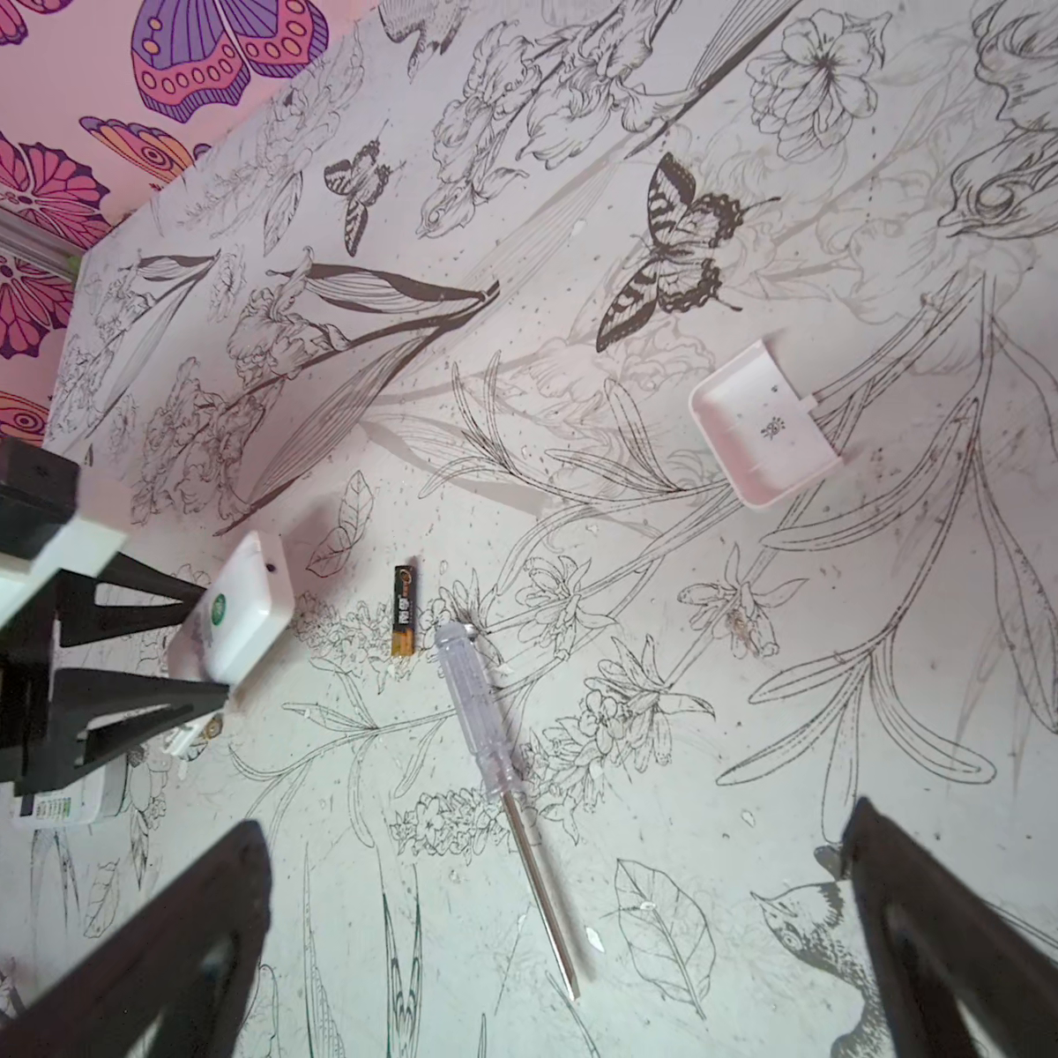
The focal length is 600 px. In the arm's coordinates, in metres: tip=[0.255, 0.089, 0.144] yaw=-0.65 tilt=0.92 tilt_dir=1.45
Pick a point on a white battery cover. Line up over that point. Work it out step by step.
White battery cover: at (763, 435)
Where the gripper would land: (773, 773)
Offset right in the picture ≈ 0.010 m
Offset up in the picture ≈ 0.114 m
Picture right, in the arm's axes = (cos(yaw), sin(yaw)) = (cos(-0.65), sin(-0.65)) = (0.796, -0.605)
Picture up, in the arm's axes = (-sin(yaw), cos(yaw)) = (0.605, 0.796)
Move = offset right × picture right + offset up × picture up = 0.010 × (0.796, -0.605) + 0.114 × (0.605, 0.796) = (0.077, 0.085) m
New position = tip + move = (0.255, 0.089) + (0.077, 0.085) = (0.332, 0.174) m
Distance to move = √(0.077² + 0.085²) = 0.115 m
Lined up to begin with (within 0.02 m)? 0.115 ≥ 0.02, so no
